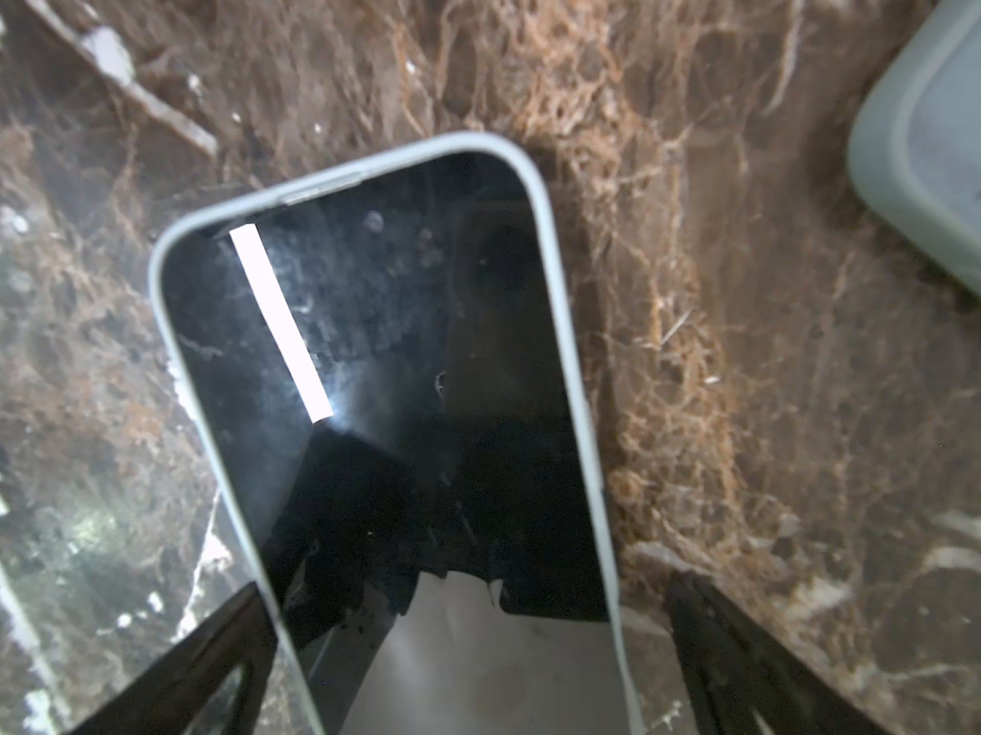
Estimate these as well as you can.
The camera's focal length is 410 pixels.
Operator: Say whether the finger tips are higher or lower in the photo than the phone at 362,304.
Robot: The finger tips are lower in the photo.
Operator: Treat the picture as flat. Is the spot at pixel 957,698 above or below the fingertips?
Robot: In the picture, the spot at pixel 957,698 is below the fingertips.
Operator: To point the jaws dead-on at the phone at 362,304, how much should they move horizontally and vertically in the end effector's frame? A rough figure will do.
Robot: The gripper should go 2 cm to the left and 6 cm up.
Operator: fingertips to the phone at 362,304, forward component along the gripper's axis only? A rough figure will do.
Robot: The phone at 362,304 is 1 cm ahead.
